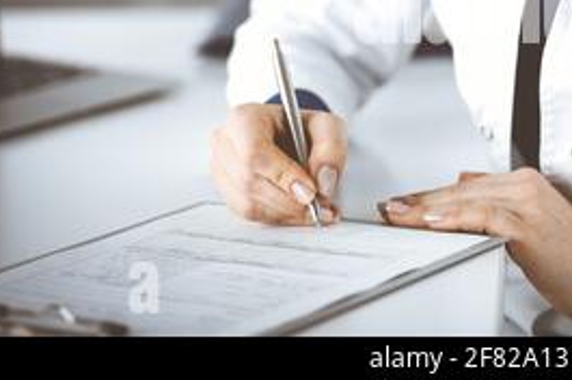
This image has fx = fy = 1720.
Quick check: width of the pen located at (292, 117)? around 1.1 cm
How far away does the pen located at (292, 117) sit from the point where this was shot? around 116.8 cm
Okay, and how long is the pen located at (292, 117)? around 13.2 cm
